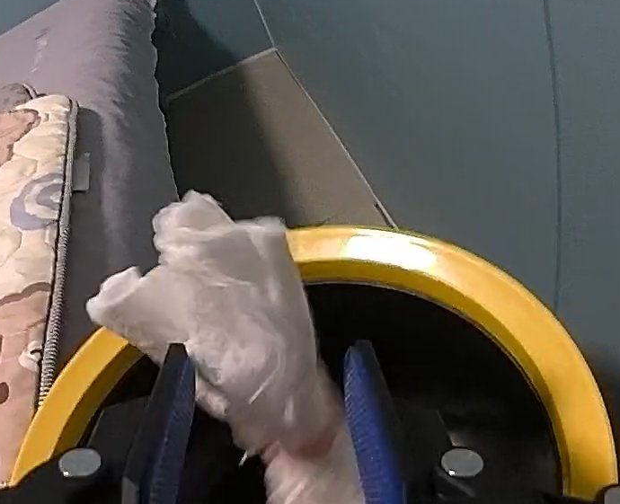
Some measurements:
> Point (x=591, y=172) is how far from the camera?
0.281 m
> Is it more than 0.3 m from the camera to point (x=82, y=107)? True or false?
true
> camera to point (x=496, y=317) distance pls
0.229 m
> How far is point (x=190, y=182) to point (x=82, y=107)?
0.668 m
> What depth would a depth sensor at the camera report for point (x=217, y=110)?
1.581 m
